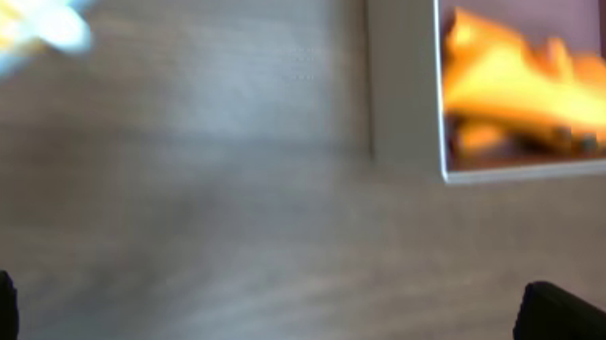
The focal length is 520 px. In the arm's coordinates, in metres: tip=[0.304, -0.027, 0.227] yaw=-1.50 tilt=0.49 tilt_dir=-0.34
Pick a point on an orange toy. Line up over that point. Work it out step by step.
Orange toy: pixel (540, 95)
Where the gripper would land: (189, 164)
Offset right in the image ≈ 0.201 m
Offset up in the image ≈ 0.046 m
Image right, in the arm's axes = (cos(yaw), sin(yaw)) = (cos(-1.50), sin(-1.50)) = (0.071, -0.997)
Image up, in the arm's axes = (-sin(yaw), cos(yaw)) = (0.997, 0.071)
Move = offset right * image right + offset up * image up = 0.201 * (0.071, -0.997) + 0.046 * (0.997, 0.071) = (0.060, -0.197) m
Goal = tip + move = (0.304, -0.027) + (0.060, -0.197) = (0.364, -0.224) m
Distance to move = sqrt(0.060^2 + (-0.197)^2) = 0.206 m
Already lined up (within 0.02 m)? 0.206 >= 0.02, so no
